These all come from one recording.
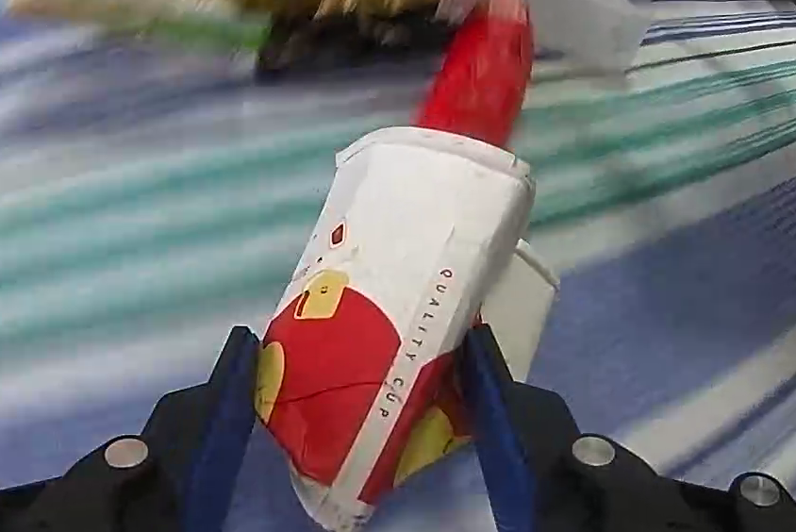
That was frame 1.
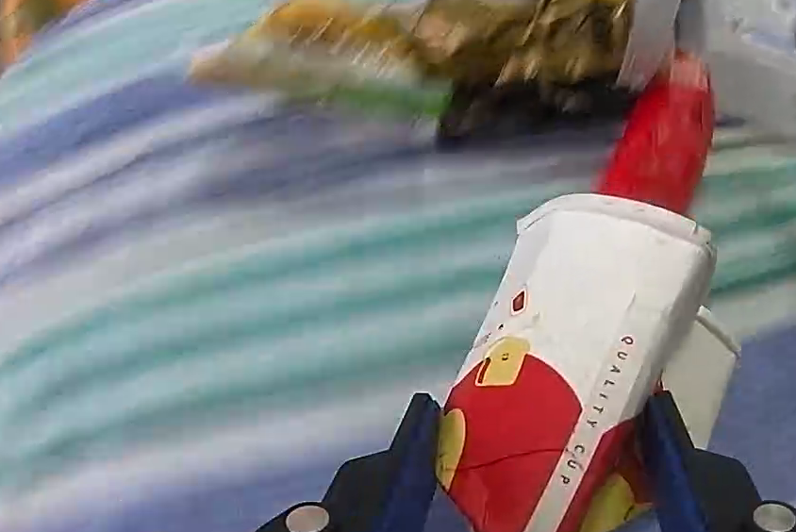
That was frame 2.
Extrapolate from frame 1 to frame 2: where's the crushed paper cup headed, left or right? right
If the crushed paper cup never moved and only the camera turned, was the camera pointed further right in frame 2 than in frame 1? no
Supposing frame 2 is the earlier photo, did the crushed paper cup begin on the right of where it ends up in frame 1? yes
